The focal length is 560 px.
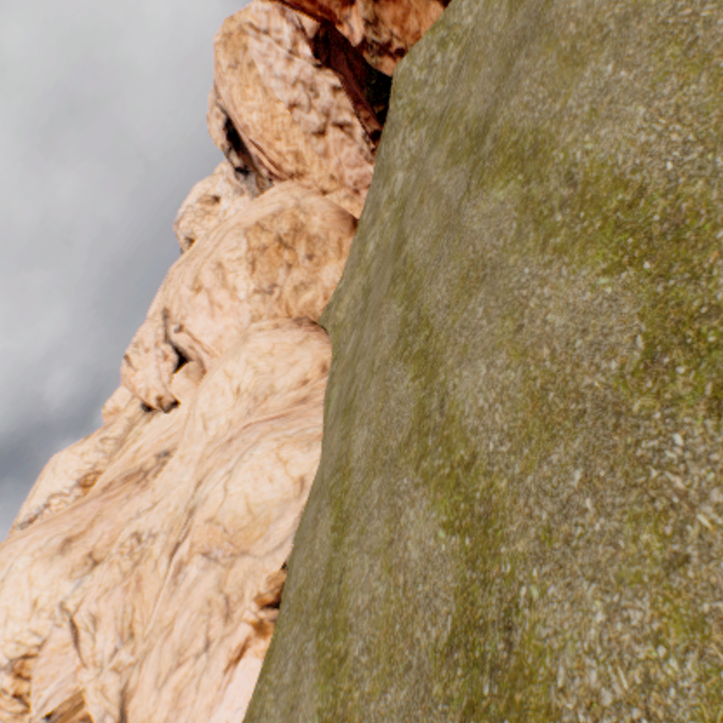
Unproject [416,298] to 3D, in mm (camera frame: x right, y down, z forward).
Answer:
(1065, -1218, 10297)

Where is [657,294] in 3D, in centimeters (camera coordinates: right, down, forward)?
(230, -52, 406)

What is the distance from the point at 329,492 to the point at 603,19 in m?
8.90

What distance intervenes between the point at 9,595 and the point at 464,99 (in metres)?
31.3

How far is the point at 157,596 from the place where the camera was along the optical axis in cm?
1674

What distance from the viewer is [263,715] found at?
30.7ft

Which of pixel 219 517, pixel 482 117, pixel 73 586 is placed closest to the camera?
pixel 482 117

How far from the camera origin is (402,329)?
10.4 metres

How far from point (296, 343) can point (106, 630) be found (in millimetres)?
11895

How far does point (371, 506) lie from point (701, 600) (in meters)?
5.58

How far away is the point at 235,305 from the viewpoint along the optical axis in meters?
33.7

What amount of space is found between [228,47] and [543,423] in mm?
73274

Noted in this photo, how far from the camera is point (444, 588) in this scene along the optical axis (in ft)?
18.3

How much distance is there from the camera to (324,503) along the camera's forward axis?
11.1m

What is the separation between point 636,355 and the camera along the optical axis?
159 inches

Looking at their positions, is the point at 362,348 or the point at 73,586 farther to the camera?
the point at 73,586

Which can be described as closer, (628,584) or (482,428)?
(628,584)

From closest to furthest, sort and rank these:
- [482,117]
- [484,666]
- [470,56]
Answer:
1. [484,666]
2. [482,117]
3. [470,56]

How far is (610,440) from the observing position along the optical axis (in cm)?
399

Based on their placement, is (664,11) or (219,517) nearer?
(664,11)

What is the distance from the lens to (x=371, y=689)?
6204 mm

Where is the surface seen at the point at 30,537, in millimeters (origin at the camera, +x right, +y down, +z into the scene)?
(-16952, 8982, 31776)

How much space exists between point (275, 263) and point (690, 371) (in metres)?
30.1
